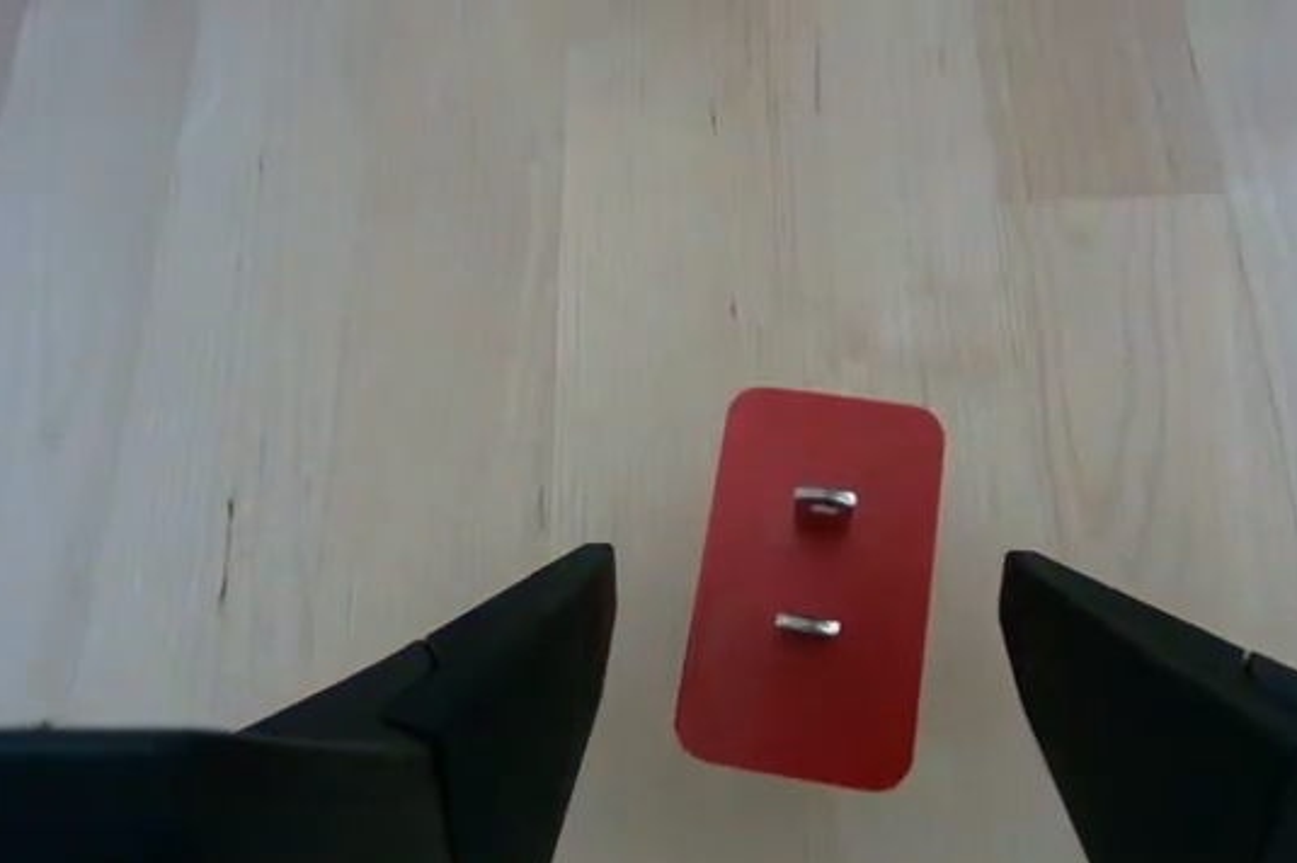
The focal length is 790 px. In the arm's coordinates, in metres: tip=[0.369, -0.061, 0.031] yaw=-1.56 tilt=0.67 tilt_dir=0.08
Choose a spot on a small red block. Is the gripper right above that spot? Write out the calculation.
Small red block: at (813, 590)
Spot straight below the gripper: (804, 581)
Gap right in the image ≈ 0.001 m
Gap up in the image ≈ -0.004 m
Image right, in the arm's axes = (cos(yaw), sin(yaw)) = (cos(-1.56), sin(-1.56)) = (0.011, -1.000)
Image up, in the arm's axes = (-sin(yaw), cos(yaw)) = (1.000, 0.011)
Move = gap right × image right + gap up × image up = 0.001 × (0.011, -1.000) + (-0.004) × (1.000, 0.011) = (-0.004, -0.001) m
New position = tip + move = (0.369, -0.061) + (-0.004, -0.001) = (0.365, -0.062) m
Length of the move = √((-0.004)² + (-0.001)²) = 0.004 m
Lined up (within 0.02 m)? 0.004 < 0.02, so yes
